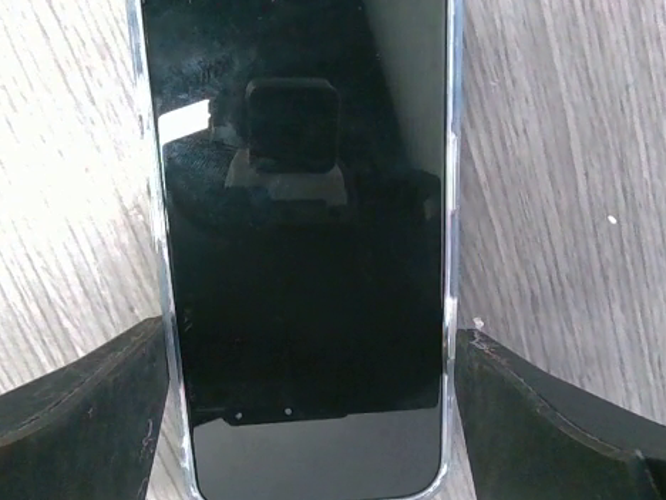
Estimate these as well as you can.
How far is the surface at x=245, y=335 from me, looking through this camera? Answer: 14.0 cm.
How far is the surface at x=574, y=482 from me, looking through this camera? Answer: 7.7 cm.
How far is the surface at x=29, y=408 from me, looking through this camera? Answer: 8.6 cm.
